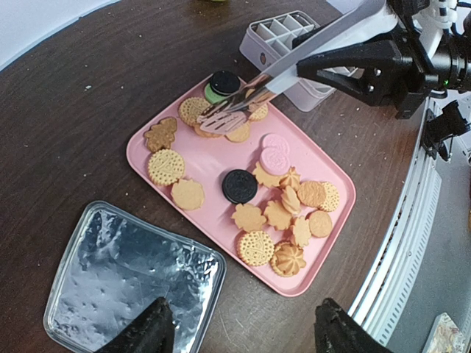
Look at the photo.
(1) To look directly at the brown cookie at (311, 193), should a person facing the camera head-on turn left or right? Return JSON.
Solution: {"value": "left"}
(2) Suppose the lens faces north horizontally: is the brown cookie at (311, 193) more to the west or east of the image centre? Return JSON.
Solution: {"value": "east"}
